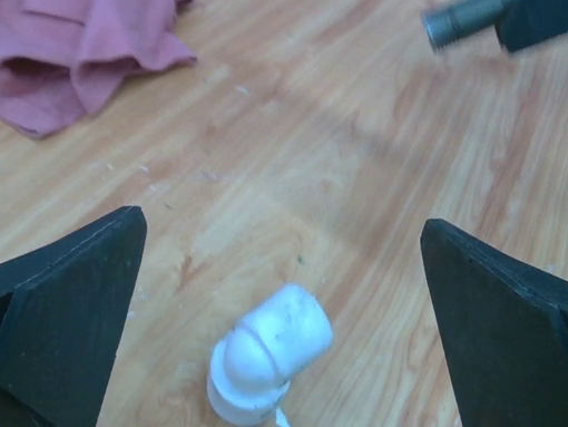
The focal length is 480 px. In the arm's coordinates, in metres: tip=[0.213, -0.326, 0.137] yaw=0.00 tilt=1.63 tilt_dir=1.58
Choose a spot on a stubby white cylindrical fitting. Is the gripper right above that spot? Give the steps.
Stubby white cylindrical fitting: at (270, 349)
Going straight down, the gripper lands at: (259, 318)
Gap right in the image: about 0.005 m
Gap up in the image: about -0.012 m
Image right, in the arm's axes = (cos(yaw), sin(yaw)) = (cos(0.00), sin(0.00)) = (1.000, 0.000)
Image up, in the arm's axes = (-sin(yaw), cos(yaw)) = (0.000, 1.000)
Move = gap right * image right + gap up * image up = 0.005 * (1.000, 0.000) + (-0.012) * (0.000, 1.000) = (0.005, -0.012) m
Goal = tip + move = (0.213, -0.326) + (0.005, -0.012) = (0.218, -0.338) m
Length of the move = sqrt(0.005^2 + (-0.012)^2) = 0.013 m
Lined up (within 0.02 m)? 0.013 < 0.02, so yes
